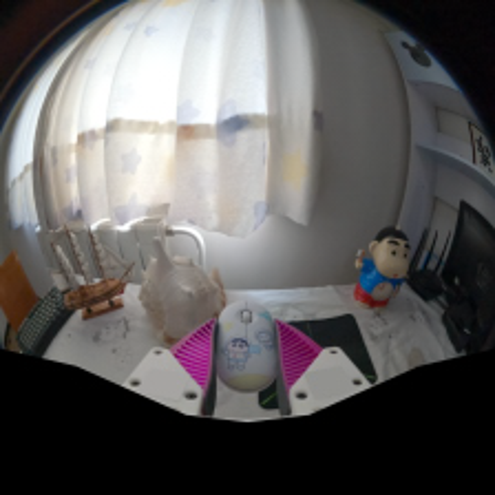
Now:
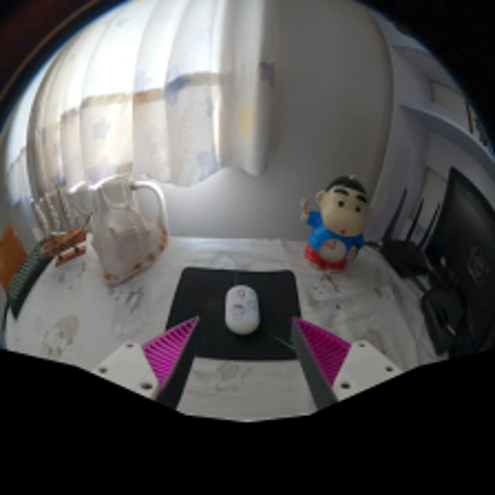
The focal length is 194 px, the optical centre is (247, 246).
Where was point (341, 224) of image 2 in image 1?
[393, 269]
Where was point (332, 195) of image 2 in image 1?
[385, 246]
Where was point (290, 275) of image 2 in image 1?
[350, 317]
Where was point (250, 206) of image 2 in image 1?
[288, 252]
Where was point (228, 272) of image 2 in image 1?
[300, 323]
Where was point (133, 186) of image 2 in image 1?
[169, 232]
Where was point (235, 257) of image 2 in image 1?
[300, 307]
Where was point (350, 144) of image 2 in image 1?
[375, 187]
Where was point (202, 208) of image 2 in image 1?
[240, 255]
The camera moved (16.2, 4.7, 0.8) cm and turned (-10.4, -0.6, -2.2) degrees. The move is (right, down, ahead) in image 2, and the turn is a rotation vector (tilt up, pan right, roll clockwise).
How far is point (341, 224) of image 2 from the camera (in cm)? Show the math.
In image 1: (393, 269)
Lens distortion: too large to triangulate
Estimated depth: about 34.7 cm
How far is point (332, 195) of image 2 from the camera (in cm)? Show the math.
In image 1: (385, 246)
Lens distortion: too large to triangulate
Estimated depth: about 35.4 cm
